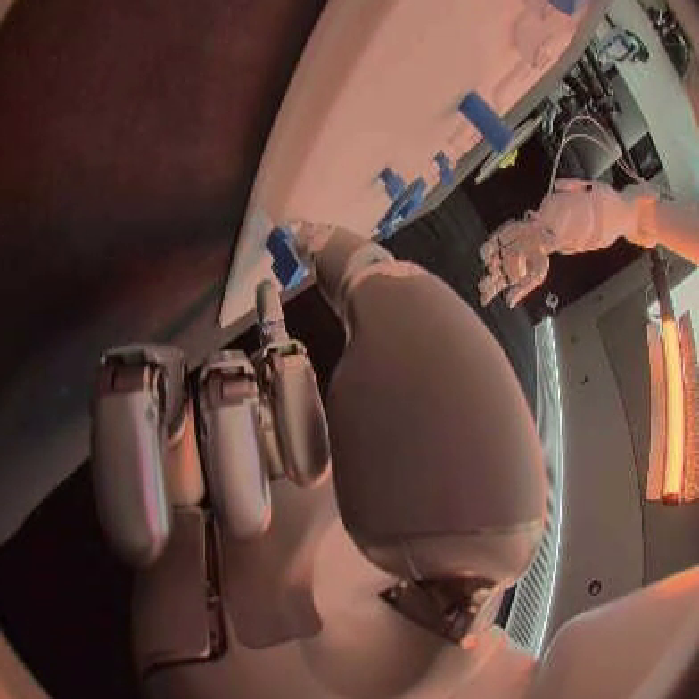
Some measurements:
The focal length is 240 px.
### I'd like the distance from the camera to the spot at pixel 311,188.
Somewhere near 91mm.

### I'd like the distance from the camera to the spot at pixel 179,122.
Somewhere near 44mm.

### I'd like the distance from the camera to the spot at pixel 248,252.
Somewhere near 121mm.

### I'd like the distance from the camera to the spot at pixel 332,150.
Somewhere near 78mm.

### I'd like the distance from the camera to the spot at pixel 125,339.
Somewhere near 92mm.

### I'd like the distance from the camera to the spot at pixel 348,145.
Somewhere near 83mm.

